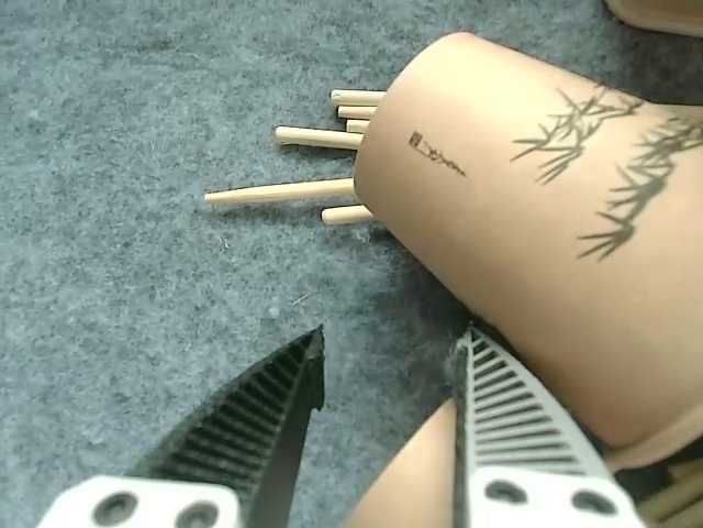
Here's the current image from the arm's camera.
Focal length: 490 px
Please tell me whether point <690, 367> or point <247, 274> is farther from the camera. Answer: point <247, 274>
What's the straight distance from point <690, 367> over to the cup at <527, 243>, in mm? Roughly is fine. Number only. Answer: 33
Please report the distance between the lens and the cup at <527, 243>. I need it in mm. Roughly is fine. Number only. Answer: 97
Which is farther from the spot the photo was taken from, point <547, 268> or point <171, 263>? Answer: point <171, 263>
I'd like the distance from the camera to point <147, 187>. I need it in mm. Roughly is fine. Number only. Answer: 185
